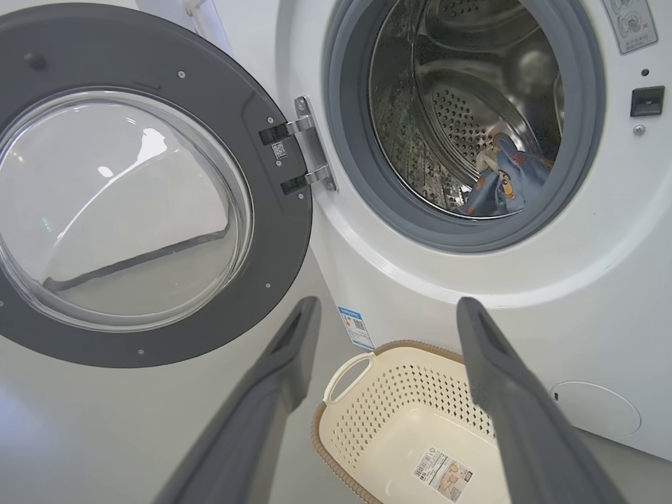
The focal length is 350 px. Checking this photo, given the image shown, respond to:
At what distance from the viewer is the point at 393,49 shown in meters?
0.537

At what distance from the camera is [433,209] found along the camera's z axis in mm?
477

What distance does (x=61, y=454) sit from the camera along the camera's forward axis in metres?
0.781

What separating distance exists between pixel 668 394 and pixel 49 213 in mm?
687

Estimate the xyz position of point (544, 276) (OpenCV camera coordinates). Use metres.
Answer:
(0.235, 0.028, 0.363)

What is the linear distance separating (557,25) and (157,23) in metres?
0.388

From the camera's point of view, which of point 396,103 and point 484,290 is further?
point 396,103

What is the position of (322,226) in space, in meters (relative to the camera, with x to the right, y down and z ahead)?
(-0.022, -0.042, 0.575)

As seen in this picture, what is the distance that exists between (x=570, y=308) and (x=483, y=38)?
1.479ft

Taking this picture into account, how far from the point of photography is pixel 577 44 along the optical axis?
0.235 m

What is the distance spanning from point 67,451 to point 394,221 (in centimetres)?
87.2

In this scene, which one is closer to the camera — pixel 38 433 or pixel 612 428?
pixel 612 428

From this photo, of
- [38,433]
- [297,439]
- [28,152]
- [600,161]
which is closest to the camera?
[600,161]

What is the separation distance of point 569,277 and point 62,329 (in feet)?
1.983

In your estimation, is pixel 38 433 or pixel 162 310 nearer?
pixel 162 310

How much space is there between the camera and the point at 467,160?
0.611 m

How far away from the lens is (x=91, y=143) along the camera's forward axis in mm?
384

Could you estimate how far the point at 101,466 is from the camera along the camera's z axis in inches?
27.89

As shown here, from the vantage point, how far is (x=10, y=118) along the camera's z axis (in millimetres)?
379

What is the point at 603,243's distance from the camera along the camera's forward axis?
0.298 metres

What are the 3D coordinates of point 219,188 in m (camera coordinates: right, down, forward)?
(-0.142, -0.078, 0.440)

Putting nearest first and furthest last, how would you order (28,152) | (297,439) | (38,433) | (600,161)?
(600,161)
(28,152)
(297,439)
(38,433)

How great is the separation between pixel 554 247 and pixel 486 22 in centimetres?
39.7
